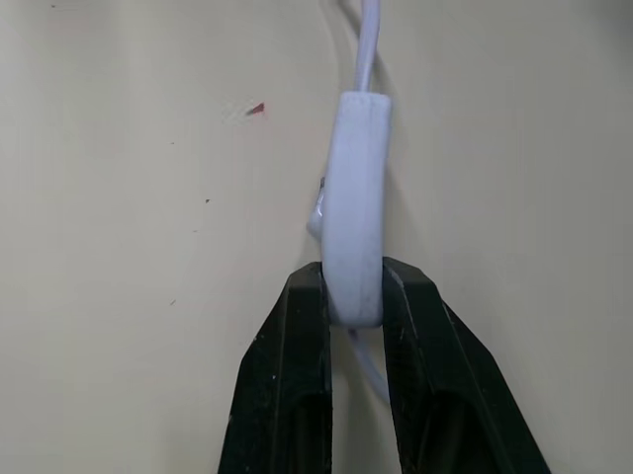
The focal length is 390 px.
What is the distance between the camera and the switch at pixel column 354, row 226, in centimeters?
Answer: around 8.8 cm
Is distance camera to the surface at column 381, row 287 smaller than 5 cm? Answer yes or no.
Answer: no
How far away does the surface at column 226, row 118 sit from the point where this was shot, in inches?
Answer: around 5.3 in
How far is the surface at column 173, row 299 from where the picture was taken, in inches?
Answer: around 4.4 in
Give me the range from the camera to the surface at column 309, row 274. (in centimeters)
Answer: around 8.3 cm
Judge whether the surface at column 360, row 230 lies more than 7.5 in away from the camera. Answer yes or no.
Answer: no
